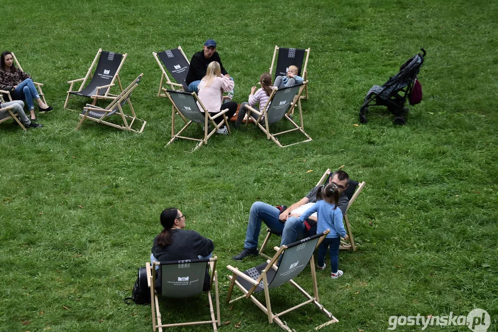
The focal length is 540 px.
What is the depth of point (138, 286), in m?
5.105
